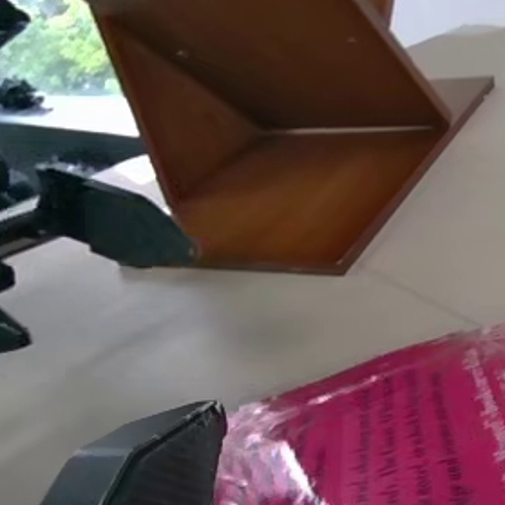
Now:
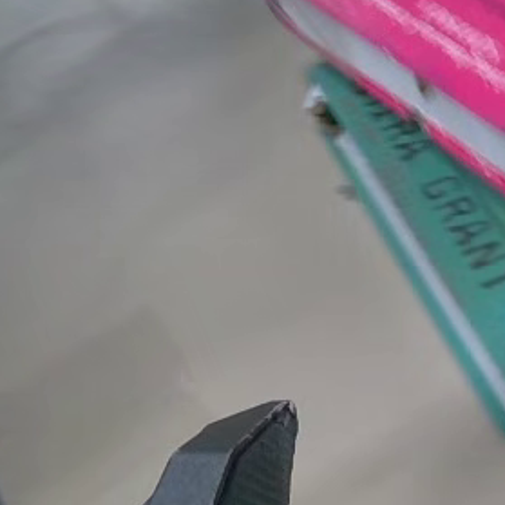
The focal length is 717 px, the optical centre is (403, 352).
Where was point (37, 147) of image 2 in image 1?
out of view
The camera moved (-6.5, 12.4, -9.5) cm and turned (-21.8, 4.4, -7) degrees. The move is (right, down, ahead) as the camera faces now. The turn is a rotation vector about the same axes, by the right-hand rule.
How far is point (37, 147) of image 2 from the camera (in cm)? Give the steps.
Match in image 1: out of view, so can't triangulate
Depth ≈ 32.4 cm
